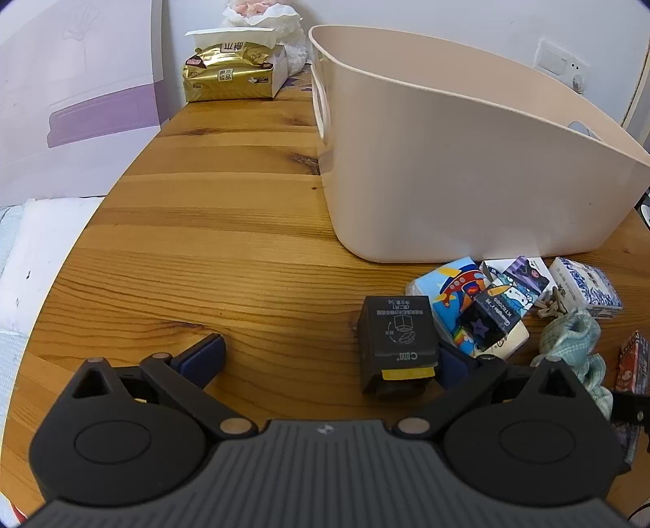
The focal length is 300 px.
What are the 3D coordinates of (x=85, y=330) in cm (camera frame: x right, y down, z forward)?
(-16.0, 4.4, 15.1)

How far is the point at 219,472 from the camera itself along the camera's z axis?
4.4cm

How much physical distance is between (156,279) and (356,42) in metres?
0.26

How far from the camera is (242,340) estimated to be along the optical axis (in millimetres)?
158

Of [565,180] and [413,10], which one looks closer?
[565,180]

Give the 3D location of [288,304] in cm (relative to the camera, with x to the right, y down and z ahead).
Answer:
(-2.2, 2.4, 17.3)

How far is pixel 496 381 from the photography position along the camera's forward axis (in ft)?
0.25

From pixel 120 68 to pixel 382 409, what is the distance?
675 mm

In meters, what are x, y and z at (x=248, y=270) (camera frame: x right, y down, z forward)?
(-0.049, 0.005, 0.187)

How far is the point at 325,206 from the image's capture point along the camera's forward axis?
226 millimetres

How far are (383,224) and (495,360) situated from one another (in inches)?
3.57

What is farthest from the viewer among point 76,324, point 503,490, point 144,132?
point 144,132

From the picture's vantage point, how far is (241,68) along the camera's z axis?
1.080 feet

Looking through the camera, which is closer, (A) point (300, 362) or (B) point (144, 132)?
(A) point (300, 362)

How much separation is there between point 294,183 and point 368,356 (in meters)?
0.16

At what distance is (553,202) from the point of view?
14.0cm

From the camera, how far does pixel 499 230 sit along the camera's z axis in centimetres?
15.9

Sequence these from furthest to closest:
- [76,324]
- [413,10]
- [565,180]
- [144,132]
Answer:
[144,132]
[413,10]
[76,324]
[565,180]

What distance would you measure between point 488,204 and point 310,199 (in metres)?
0.13

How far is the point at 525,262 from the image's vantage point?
0.472 ft

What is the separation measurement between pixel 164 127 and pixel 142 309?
26.7 centimetres

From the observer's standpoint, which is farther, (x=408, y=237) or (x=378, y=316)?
(x=408, y=237)

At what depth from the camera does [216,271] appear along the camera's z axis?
0.609 ft
